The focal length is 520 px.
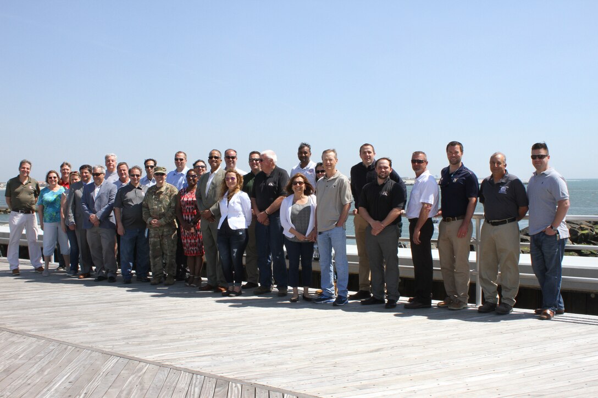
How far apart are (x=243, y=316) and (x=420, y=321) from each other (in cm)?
187

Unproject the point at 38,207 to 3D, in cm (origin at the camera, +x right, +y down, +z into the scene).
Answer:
(-455, 14, 905)

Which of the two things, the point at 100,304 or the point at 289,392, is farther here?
the point at 100,304

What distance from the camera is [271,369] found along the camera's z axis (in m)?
3.78

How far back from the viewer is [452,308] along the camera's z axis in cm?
583

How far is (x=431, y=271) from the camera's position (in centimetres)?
597

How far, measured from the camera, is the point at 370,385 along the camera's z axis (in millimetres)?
3455

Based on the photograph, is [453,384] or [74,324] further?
[74,324]

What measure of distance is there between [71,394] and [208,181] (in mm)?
4094

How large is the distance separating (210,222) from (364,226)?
2.12 meters

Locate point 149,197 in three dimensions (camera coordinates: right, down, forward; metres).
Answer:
(-2.17, -0.02, 7.55)

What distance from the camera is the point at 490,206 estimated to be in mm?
5570

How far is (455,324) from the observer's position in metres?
5.17

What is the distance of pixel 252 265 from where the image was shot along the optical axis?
731 centimetres

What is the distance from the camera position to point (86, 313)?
5785mm

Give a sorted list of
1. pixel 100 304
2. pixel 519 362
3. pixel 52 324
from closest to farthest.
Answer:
pixel 519 362 → pixel 52 324 → pixel 100 304

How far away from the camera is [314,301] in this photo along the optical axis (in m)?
6.36

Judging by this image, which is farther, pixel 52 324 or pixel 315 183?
pixel 315 183

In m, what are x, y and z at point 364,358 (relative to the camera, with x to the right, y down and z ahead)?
(0.51, 1.25, 4.05)

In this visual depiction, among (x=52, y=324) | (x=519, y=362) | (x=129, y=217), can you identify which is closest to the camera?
(x=519, y=362)

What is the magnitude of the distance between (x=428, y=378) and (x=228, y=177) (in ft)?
13.0

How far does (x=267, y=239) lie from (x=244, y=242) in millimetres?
319

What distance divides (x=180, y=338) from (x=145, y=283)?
3452mm
